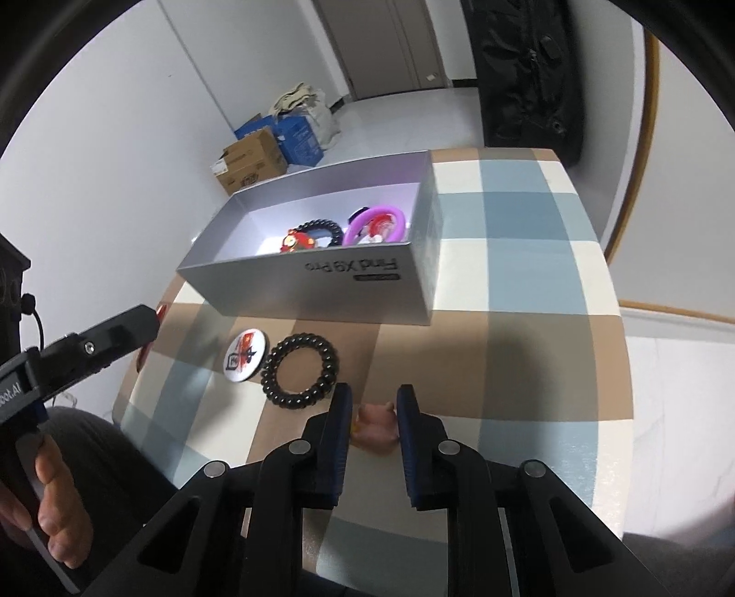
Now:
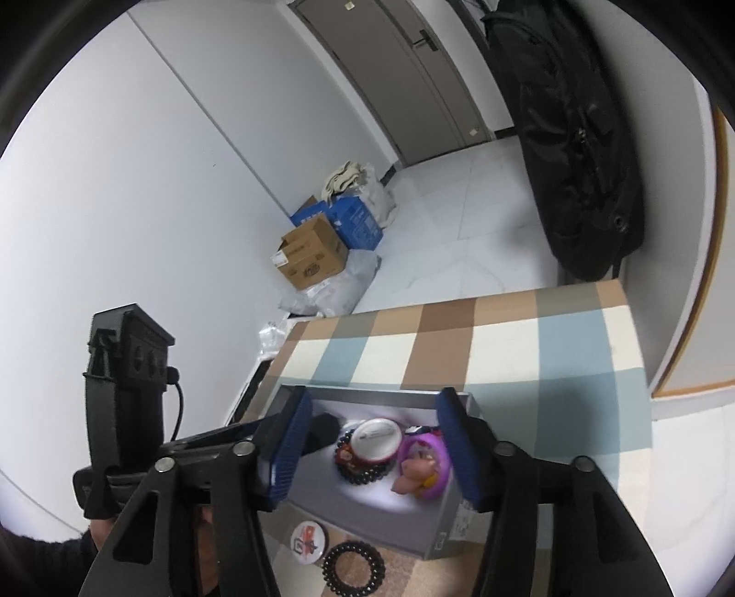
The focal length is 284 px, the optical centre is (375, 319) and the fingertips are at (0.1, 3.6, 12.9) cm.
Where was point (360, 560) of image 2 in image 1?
[309, 355]
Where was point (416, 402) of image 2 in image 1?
[373, 175]
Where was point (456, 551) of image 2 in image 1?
[427, 321]
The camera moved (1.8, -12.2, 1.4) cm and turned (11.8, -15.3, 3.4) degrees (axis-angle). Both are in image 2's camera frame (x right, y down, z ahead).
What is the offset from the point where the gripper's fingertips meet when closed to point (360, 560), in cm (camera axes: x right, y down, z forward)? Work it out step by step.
Same point in image 1: (309, 355)
Lens distortion: too large to triangulate
Depth ≈ 15.7 cm
Right of the camera ≈ -1.1 cm
Down from the camera ≈ 18.3 cm
Offset = (right, down, depth) − fingertips = (-1.1, 18.3, 15.7) − (0.1, 3.6, 12.9) = (-1.2, 14.7, 2.8) cm
Between the fingers? no
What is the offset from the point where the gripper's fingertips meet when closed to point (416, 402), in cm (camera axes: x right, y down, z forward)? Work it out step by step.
Same point in image 1: (373, 175)
Lens distortion: too large to triangulate
Depth ≈ 18.3 cm
Right of the camera ≈ 2.8 cm
Down from the camera ≈ 5.6 cm
Offset = (right, down, depth) − fingertips = (2.8, 5.6, 18.3) − (0.1, 3.6, 12.9) = (2.7, 2.0, 5.4) cm
Between the fingers? no
